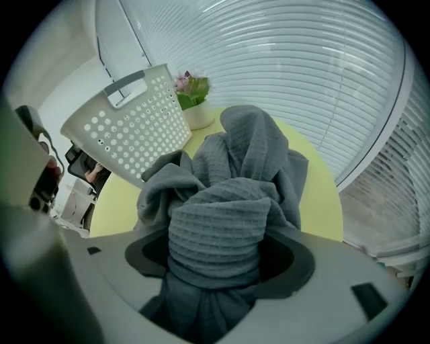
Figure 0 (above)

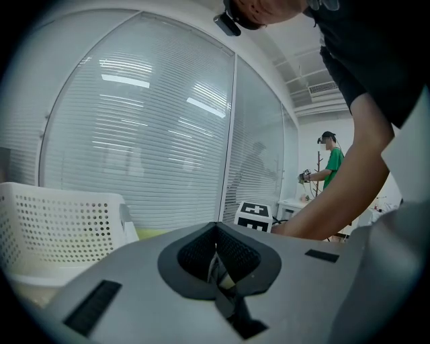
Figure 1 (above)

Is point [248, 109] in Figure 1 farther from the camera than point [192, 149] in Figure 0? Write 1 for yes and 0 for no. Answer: 1
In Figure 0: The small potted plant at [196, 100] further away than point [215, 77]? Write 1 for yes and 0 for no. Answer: 0
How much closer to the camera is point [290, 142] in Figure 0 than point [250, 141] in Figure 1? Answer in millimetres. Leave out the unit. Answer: 654
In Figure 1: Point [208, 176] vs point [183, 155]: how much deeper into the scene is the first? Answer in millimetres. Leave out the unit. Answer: 97
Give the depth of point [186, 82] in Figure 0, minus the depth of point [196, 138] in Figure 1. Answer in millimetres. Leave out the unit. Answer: -328
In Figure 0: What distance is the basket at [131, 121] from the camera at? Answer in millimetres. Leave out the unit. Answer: 144
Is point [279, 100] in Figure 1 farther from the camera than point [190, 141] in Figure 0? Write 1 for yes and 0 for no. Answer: 1
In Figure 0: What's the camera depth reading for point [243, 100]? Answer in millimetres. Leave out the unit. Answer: 365
